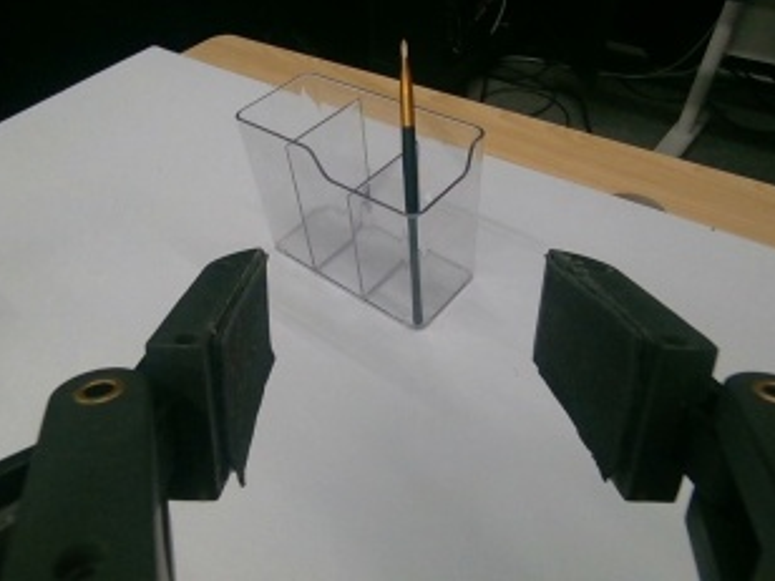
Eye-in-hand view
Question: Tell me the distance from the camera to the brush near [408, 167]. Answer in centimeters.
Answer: 29.3 cm

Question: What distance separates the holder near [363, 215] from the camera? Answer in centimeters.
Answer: 27.6 cm

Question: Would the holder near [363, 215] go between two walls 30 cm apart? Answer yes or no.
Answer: yes

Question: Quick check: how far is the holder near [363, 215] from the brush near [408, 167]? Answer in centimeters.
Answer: 4.1 cm

